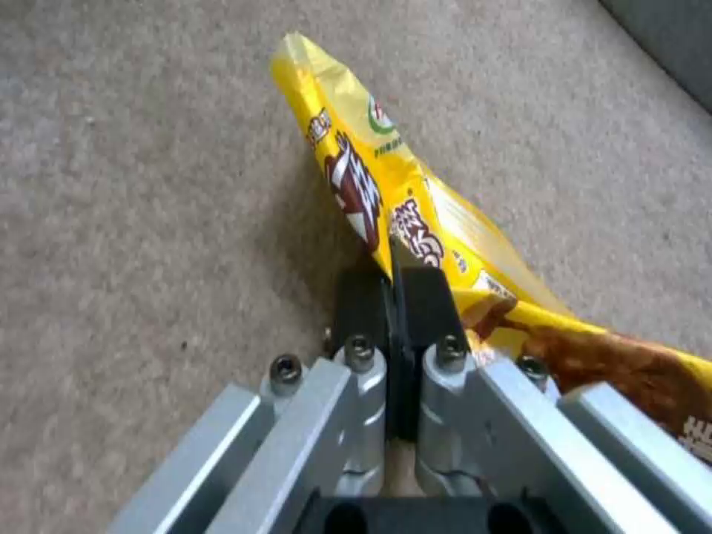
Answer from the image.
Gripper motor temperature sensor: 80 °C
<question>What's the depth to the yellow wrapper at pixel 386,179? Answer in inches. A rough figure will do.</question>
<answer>6 inches</answer>
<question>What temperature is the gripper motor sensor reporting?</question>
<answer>The gripper motor sensor is reporting a temperature of 80 °C.</answer>
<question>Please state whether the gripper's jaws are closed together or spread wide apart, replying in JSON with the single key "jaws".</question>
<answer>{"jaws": "closed together"}</answer>
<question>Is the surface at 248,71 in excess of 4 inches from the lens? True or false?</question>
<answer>true</answer>
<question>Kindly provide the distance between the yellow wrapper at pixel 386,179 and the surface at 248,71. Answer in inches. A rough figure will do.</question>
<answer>3 inches</answer>
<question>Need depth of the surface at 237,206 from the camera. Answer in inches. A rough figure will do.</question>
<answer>5 inches</answer>
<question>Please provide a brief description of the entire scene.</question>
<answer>A metallic gripper with dark tips is holding a crumpled yellow and brown packet printed with text. Beneath it is a greyish-beige, carpet-like surface, and a plain grey surface is visible in the upper right corner.</answer>
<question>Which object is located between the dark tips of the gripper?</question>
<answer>A part of the yellow printed packet is between the dark tips of the gripper.</answer>
